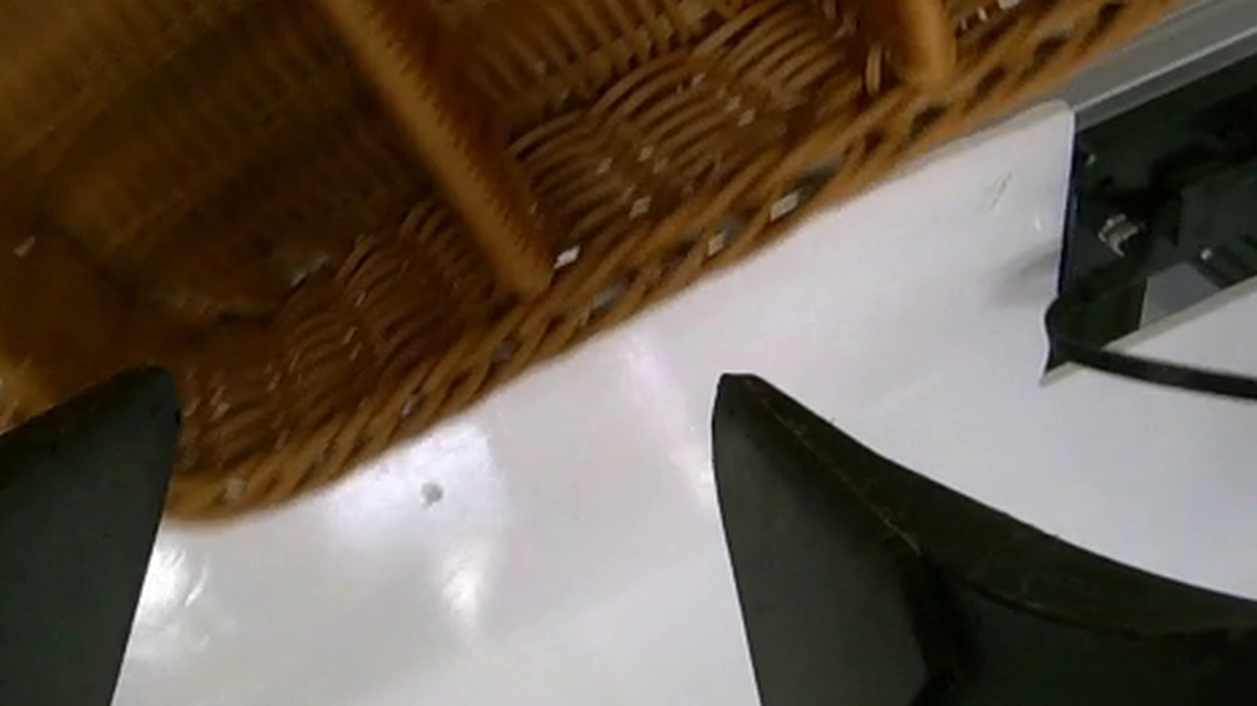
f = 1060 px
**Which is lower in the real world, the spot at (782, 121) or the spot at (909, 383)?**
spot at (909, 383)

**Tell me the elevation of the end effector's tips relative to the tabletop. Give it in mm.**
107

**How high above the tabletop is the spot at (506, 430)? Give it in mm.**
0

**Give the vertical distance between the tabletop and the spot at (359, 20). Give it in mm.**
59

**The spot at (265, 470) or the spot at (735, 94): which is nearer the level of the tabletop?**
spot at (735, 94)

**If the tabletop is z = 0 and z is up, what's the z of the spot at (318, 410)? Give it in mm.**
49

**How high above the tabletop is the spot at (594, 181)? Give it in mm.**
31

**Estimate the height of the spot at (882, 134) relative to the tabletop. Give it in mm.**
54

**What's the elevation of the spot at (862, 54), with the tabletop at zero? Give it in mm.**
40

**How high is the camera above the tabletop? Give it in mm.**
211

